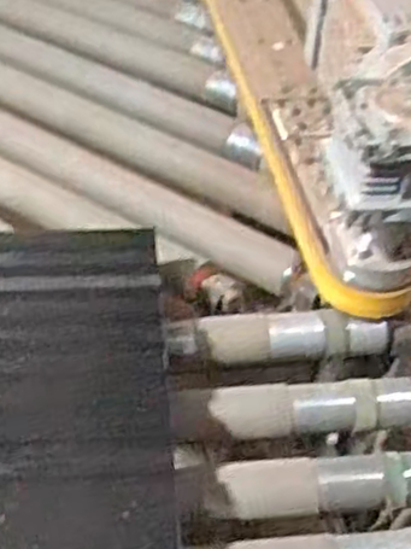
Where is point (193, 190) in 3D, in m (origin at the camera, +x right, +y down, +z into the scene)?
(-0.016, -0.108, 1.103)

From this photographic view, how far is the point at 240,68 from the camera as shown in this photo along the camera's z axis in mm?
1199

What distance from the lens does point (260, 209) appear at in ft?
3.459

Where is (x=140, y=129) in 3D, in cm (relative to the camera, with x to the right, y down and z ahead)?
(-8.9, -19.6, 116.7)

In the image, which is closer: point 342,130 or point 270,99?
point 342,130

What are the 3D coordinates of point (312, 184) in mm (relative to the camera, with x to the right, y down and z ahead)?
(118, -99, 955)

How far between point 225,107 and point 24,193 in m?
0.335

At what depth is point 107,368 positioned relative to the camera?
2.403 feet

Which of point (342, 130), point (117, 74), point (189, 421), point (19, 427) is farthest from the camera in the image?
point (117, 74)

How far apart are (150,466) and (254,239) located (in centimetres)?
44.1

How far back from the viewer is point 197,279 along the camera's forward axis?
93.4 cm

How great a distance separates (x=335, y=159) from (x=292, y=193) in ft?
0.602

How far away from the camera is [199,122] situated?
1.206 metres

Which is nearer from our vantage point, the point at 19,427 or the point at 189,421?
the point at 19,427

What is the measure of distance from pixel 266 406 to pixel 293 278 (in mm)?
205

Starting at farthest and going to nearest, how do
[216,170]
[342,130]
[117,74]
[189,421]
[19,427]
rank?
[117,74], [216,170], [189,421], [342,130], [19,427]

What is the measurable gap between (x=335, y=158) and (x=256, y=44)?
0.489 m

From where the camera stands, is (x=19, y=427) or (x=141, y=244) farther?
(x=141, y=244)

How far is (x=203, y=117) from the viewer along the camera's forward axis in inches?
47.91

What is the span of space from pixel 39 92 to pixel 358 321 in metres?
0.621

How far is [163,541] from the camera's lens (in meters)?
0.598

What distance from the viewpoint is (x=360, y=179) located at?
29.91 inches

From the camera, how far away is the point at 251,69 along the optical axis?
117.8cm
